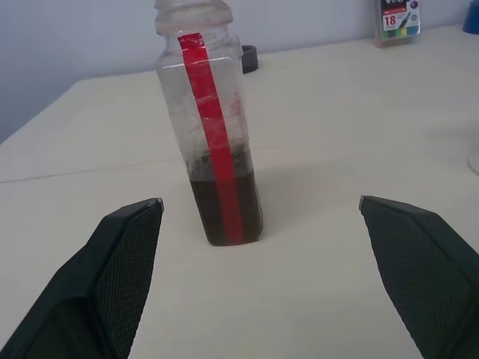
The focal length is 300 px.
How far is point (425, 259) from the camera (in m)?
0.069
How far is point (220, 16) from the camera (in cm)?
15.7
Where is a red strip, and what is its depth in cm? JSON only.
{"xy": [195, 55], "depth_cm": 15.4}
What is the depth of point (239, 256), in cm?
21.3
